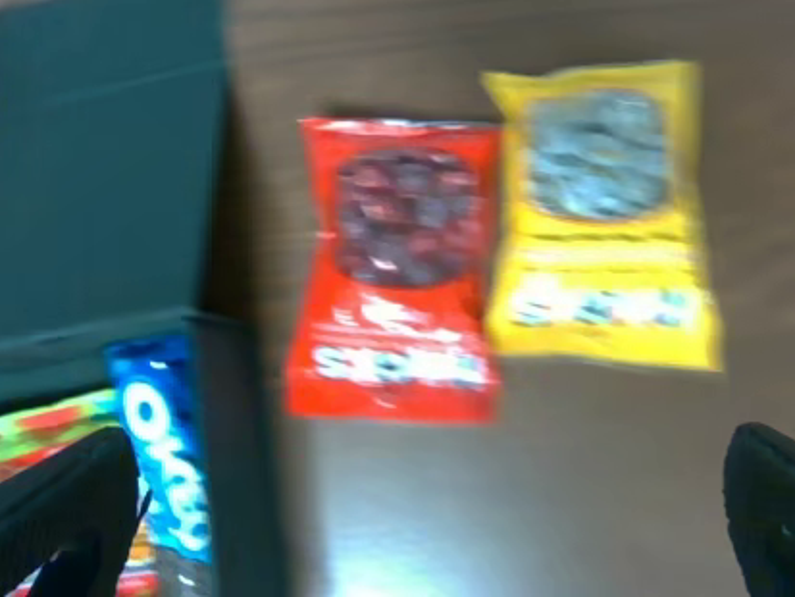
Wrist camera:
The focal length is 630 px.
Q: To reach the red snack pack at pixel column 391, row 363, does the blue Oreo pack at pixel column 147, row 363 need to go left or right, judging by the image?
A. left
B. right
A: B
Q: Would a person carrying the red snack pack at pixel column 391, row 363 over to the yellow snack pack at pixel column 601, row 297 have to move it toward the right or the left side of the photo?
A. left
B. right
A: B
